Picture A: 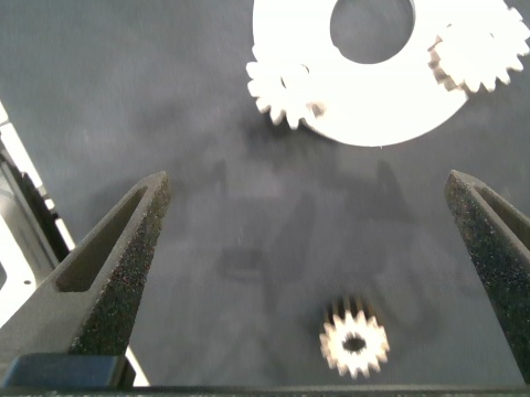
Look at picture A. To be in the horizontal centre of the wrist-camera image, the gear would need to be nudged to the left.
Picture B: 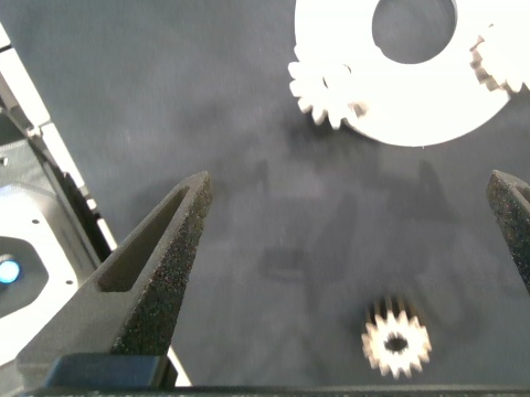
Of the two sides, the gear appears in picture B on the right.
